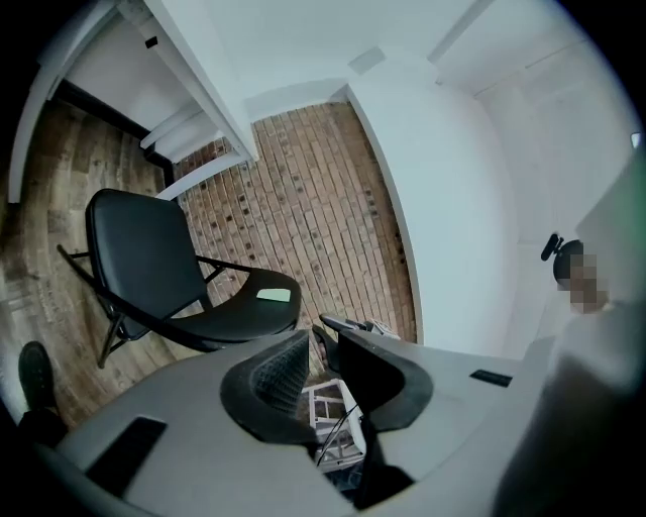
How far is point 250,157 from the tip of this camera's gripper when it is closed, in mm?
761

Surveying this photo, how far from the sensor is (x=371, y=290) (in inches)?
37.71

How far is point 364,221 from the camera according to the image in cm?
90.2

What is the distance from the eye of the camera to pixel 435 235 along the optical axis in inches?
31.95

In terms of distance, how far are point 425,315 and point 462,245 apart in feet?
1.83

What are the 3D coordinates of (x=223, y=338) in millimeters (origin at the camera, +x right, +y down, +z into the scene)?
(-153, 133, 200)

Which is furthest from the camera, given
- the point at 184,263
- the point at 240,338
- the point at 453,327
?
the point at 453,327

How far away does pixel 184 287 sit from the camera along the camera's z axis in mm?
419

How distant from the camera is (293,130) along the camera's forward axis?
79.4cm

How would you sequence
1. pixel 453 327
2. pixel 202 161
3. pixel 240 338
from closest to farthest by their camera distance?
1. pixel 240 338
2. pixel 202 161
3. pixel 453 327

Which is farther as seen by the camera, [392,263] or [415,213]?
[392,263]

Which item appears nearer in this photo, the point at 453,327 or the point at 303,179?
the point at 303,179

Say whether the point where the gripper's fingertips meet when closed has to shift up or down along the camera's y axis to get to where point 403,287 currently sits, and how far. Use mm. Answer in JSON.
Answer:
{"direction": "down", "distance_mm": 173}

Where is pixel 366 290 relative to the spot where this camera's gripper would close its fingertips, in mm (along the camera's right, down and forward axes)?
(294, 176, 844)

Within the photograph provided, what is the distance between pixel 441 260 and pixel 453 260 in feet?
0.42

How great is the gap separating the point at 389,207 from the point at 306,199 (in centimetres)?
52.4

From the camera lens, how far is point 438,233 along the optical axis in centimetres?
81.2

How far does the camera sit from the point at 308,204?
0.86 m

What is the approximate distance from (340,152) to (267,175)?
463 mm

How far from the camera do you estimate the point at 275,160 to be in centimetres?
80.7

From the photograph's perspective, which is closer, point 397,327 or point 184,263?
point 184,263

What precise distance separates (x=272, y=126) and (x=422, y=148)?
3.126 ft

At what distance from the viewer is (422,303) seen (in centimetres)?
86.6

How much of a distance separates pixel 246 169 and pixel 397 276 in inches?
46.30

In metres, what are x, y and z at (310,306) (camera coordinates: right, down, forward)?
(-0.062, 0.322, 0.926)

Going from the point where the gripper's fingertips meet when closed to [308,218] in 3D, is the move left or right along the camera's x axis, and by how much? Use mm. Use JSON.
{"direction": "left", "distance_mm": 77}

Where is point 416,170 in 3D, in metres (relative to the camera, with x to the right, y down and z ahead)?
(0.566, -0.501, 0.748)
